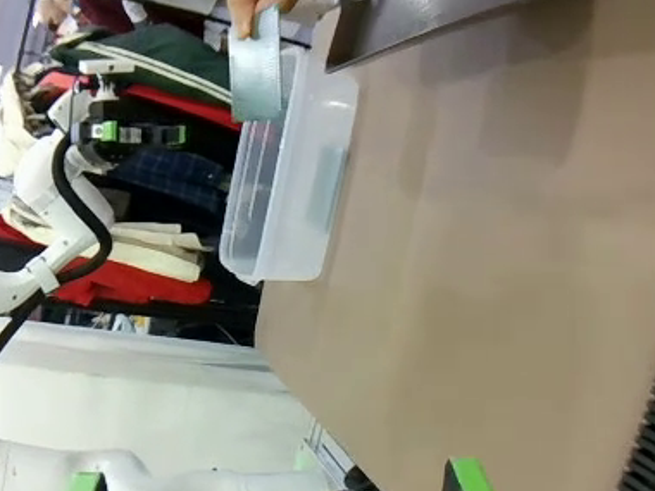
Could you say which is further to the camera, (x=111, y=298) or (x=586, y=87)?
(x=111, y=298)

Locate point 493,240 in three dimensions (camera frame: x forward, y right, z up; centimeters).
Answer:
(53.9, 14.7, 0.6)

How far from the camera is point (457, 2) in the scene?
1.619 ft

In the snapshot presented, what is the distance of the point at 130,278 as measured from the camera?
6.470 ft

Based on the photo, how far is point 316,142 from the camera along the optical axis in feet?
2.653

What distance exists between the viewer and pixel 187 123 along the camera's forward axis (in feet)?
6.051

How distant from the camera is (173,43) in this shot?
1787 millimetres

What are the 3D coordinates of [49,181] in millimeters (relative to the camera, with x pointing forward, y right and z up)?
(817, -389, 96)

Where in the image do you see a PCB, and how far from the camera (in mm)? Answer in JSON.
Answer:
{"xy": [257, 66], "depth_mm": 451}

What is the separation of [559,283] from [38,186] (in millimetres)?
704

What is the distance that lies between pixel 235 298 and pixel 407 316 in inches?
64.51

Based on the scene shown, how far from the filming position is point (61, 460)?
83.9cm

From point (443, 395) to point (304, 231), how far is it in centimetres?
33.5

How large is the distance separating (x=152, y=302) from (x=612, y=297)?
1.862 metres

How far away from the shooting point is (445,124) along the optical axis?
25.31 inches

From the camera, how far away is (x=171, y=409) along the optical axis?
1920 mm

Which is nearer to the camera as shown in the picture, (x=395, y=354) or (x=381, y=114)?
(x=395, y=354)

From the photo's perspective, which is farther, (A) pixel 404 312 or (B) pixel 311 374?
(B) pixel 311 374
